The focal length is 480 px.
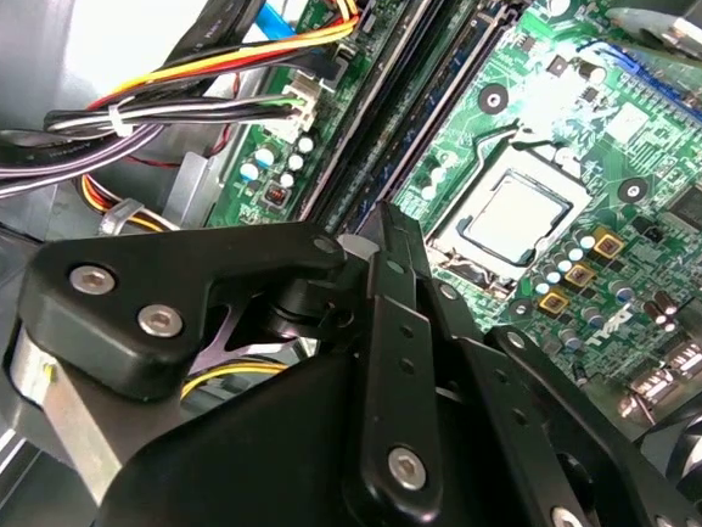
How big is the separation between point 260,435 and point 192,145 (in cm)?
18.6

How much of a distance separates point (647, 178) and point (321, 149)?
140 mm

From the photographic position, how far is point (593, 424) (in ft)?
0.332

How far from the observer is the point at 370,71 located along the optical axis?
18.7 centimetres

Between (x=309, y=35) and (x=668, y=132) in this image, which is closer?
(x=309, y=35)

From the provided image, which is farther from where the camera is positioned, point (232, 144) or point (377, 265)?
point (232, 144)

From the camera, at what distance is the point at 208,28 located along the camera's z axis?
13.6cm

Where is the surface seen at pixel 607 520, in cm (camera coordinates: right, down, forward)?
(4.7, 4.7, 8.7)

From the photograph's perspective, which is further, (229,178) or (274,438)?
(229,178)

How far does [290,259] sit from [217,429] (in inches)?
1.88

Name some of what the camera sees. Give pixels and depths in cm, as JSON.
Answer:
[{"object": "black slot rails", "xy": [392, 93], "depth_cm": 18.8}]

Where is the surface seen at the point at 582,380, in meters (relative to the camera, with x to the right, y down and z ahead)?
(0.123, 0.062, 0.254)

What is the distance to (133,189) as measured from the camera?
239 mm

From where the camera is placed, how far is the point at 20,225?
0.612 ft

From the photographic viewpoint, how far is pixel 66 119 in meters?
0.147

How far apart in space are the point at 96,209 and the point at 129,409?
0.496 ft

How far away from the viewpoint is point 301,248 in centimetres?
11.3

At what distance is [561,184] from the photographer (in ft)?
0.667
